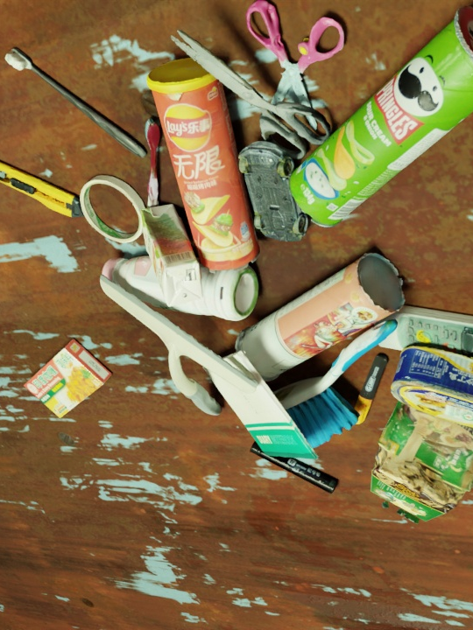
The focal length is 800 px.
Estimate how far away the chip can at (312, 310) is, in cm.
89.9
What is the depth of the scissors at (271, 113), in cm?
75.4
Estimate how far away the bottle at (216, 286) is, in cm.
95.5
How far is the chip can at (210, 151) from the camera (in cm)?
82.5
